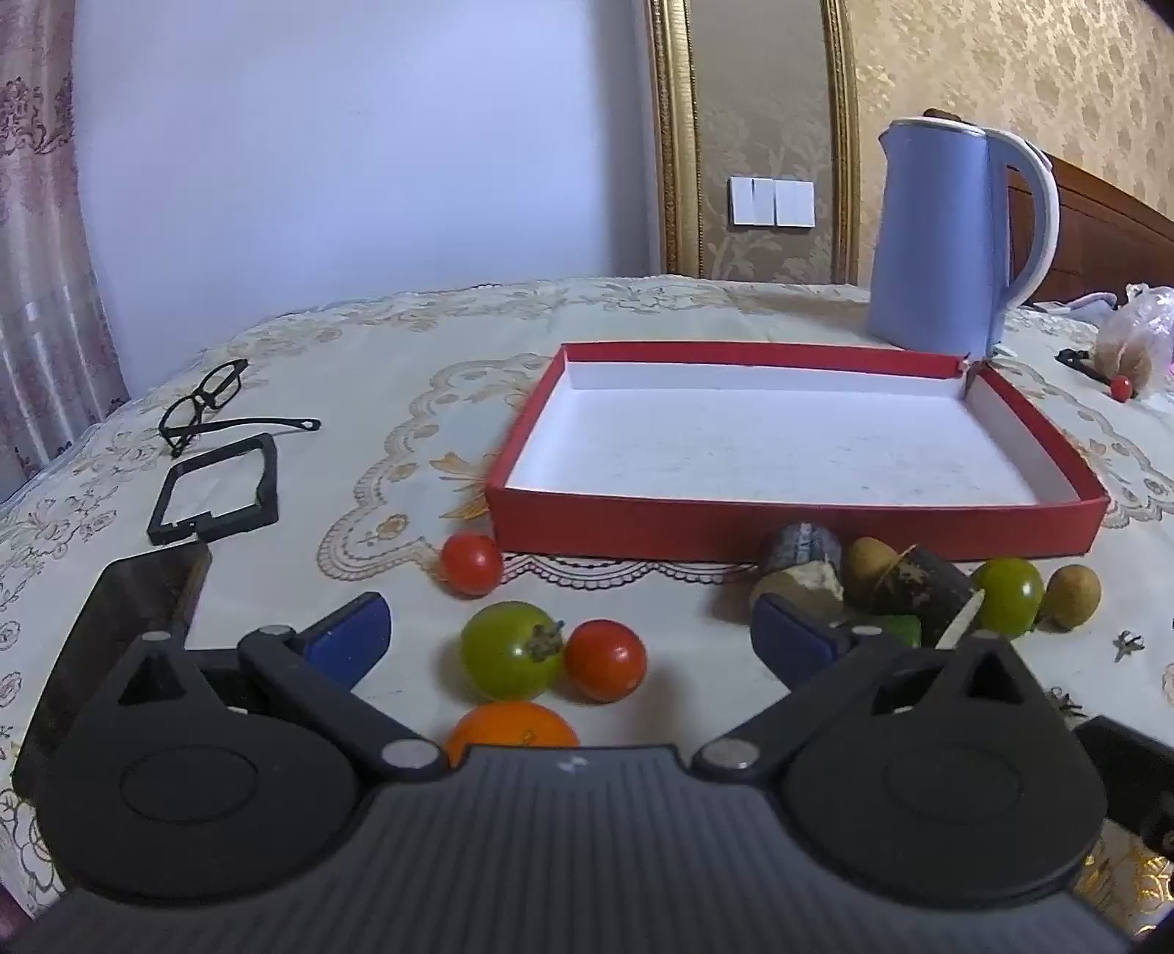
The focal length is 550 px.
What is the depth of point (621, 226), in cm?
98.6
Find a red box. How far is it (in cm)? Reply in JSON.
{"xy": [642, 448], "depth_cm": 31.7}
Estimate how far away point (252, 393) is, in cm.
46.6
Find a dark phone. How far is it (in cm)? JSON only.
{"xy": [140, 594], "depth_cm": 21.1}
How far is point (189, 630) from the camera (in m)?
0.203
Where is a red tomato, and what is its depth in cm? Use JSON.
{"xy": [605, 660], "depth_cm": 16.5}
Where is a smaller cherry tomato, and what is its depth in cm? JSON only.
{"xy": [470, 558], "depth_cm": 21.7}
